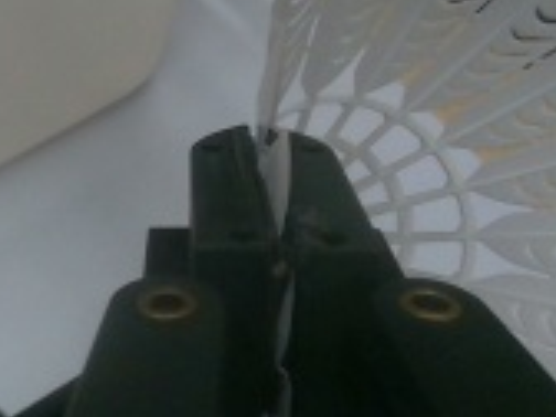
Would you say pixel (531, 226) lies more than 9 centimetres from where the camera is?
yes
Which is further off, pixel (100, 388) or pixel (47, 38)?
pixel (47, 38)
What is the distance between pixel (57, 299) and pixel (21, 28), measured point to point?
roughly 11.5 centimetres
What's the z-distance of pixel (21, 28) from the camera?
roughly 22.7 centimetres
Could you estimate how far pixel (415, 325) is from the camera?
roughly 7.1 centimetres
Which is more close to camera, pixel (57, 299) or pixel (365, 316)?
pixel (365, 316)
